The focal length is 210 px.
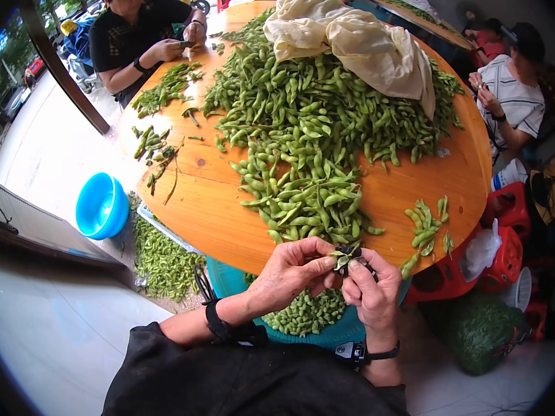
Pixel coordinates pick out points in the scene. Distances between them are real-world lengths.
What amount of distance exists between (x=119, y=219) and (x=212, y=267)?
97.9 cm

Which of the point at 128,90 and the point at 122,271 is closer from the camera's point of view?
the point at 128,90

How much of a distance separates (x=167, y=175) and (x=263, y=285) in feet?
0.929

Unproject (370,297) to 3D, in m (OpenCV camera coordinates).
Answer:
(0.111, 0.109, 0.223)

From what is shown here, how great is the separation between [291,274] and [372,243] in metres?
0.175

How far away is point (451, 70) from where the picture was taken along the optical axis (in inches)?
21.47

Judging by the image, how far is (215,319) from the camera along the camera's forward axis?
25.5cm

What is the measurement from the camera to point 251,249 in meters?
0.338

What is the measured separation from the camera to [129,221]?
1.081 meters

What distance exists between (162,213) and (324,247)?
289 millimetres

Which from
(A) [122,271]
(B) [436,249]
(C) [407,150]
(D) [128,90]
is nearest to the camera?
(B) [436,249]

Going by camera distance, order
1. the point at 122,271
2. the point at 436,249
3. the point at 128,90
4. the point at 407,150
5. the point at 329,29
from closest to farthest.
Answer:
the point at 329,29, the point at 436,249, the point at 407,150, the point at 128,90, the point at 122,271

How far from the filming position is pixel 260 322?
0.388 m

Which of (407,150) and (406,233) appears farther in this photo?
(407,150)

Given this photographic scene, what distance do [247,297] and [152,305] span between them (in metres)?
1.019

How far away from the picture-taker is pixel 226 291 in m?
0.375

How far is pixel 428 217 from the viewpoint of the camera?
1.093 feet

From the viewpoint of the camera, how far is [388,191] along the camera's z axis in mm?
364

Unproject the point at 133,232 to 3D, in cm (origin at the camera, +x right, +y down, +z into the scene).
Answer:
(-87.2, 16.2, 106.7)

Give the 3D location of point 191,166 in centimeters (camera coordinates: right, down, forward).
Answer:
(-16.6, -7.8, 38.2)

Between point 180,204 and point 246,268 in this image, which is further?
point 180,204

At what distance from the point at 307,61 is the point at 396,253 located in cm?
38.3

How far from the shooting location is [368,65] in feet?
0.902
